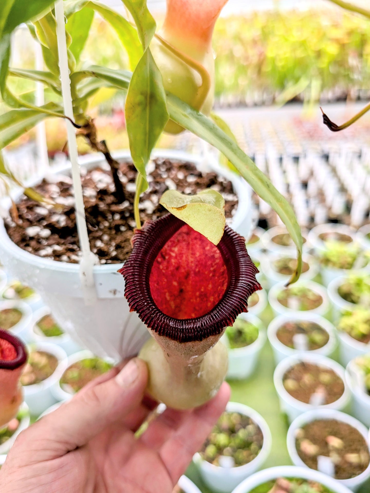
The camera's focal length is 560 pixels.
Question: Tell me how far into the scene the dark red peristome located at (188, 279) sits, measured from the camera. (in inches) Answer in JSON.
Answer: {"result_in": 13.7}

Question: Determine the physical width of the dark red peristome located at (188, 279). (in inches) Answer in JSON.
Answer: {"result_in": 2.9}

Question: In the real world, how wide is the white plastic pot located at (297, 405), in inches? Answer in JSON.
Answer: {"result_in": 2.7}

Question: depth check: the plant stem located at (104, 150) vs the green leaf located at (240, 166), which is farther
Answer in JSON.
Answer: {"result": "plant stem"}

Question: Tell me how far into the scene the white plastic pot located at (297, 405) sits, measured from the camera. (in inches) Answer in JSON.
Answer: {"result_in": 25.7}

